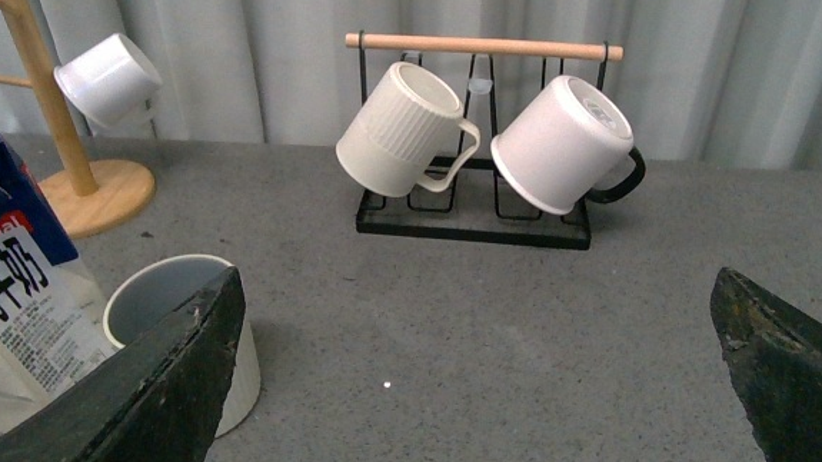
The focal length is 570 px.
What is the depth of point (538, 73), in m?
0.566
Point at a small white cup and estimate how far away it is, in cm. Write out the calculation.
Pixel: (107, 79)
Opposite edges: (78, 110), (151, 65)
Size in pixels = sqrt((151 - 78)^2 + (110 - 65)^2) = 86 px
Real size: about 7.8 cm
Distance from the camera = focal length * real size / size in pixels = 570 * 7.8 / 86 = 51.7 cm
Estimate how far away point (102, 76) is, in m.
0.525
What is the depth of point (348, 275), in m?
0.508
